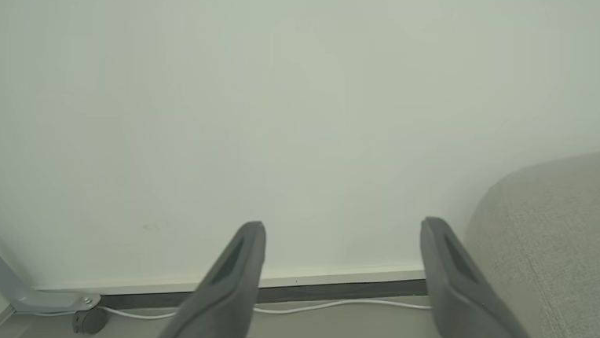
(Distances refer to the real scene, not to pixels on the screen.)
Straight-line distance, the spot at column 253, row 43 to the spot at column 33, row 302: 762 mm.
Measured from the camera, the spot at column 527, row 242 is 322 mm away.
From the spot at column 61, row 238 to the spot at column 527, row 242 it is 865 mm.
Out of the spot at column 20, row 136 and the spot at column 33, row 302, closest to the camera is the spot at column 20, row 136.
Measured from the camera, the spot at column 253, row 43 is 563 mm away.
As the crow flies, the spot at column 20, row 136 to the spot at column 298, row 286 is 567 mm.
